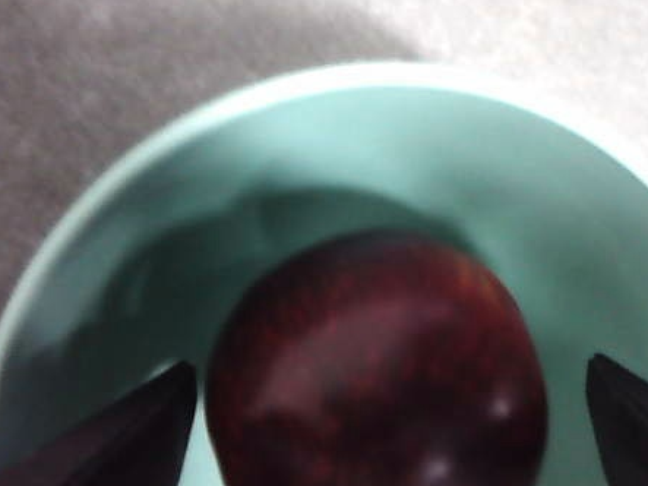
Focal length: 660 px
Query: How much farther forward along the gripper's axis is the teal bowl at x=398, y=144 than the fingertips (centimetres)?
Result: 1.7 cm
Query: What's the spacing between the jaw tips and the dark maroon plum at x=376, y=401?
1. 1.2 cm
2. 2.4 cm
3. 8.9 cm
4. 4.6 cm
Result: 2
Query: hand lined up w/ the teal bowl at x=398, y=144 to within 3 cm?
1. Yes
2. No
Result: 2
